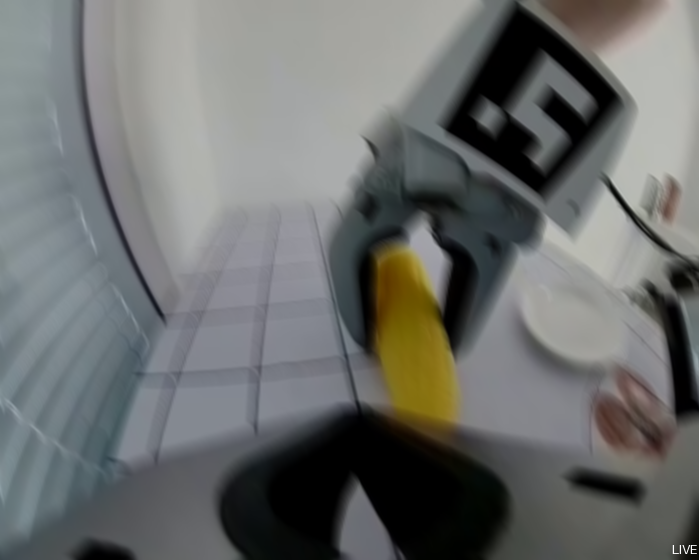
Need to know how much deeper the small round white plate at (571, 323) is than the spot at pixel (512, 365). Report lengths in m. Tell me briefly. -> 0.030 meters, approximately.
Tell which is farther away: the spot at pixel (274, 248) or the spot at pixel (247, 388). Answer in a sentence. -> It would be the spot at pixel (274, 248).
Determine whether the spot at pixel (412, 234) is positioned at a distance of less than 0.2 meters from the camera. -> No
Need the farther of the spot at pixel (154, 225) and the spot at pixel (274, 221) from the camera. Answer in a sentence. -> It's the spot at pixel (274, 221).
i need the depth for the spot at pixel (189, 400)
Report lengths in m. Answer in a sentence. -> I'd estimate 0.132 meters.
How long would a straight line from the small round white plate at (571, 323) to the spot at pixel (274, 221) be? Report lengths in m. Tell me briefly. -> 0.429 meters or so.
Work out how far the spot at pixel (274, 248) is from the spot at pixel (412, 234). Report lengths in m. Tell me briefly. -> About 0.202 meters.
